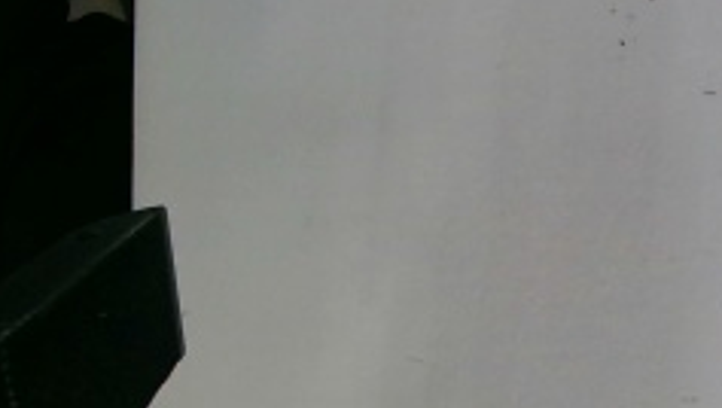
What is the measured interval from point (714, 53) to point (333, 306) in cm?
18.2

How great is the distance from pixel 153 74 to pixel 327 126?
0.222 ft

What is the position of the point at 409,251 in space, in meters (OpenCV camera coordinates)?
(0.020, 0.018, 0.260)

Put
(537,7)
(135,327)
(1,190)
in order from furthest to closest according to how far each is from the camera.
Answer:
(1,190)
(537,7)
(135,327)

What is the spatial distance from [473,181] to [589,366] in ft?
0.293

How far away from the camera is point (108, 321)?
8.0 cm

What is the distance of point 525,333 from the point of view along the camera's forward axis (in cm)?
26.1

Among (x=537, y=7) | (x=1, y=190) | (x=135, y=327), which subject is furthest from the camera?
(x=1, y=190)

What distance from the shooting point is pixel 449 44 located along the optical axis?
0.253 metres

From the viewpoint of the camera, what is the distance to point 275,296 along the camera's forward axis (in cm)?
26.4

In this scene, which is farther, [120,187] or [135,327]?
[120,187]

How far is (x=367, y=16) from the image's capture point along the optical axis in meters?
0.254

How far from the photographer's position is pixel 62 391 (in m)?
0.072

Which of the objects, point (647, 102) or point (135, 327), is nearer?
point (135, 327)

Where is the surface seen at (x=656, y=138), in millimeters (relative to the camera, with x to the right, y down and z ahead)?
(118, -26, 253)

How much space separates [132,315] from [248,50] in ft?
0.611

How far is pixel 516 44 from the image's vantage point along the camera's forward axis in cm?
25.2

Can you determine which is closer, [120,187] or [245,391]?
[245,391]

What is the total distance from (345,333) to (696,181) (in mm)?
153

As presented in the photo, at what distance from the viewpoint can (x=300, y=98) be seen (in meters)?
0.257

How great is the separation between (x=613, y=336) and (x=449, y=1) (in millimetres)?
149

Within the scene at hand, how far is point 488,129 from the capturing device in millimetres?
255

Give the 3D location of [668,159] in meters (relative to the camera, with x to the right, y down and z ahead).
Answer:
(0.124, -0.018, 0.254)
